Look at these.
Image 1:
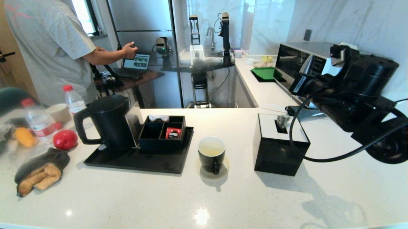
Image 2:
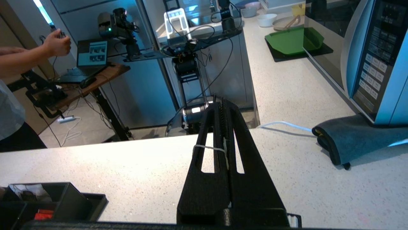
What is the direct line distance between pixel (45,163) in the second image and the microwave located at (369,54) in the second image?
88.8cm

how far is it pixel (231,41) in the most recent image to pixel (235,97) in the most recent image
48.4cm

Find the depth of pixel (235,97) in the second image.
169.3cm

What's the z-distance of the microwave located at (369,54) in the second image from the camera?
40.6cm

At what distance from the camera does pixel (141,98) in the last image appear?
175.7cm

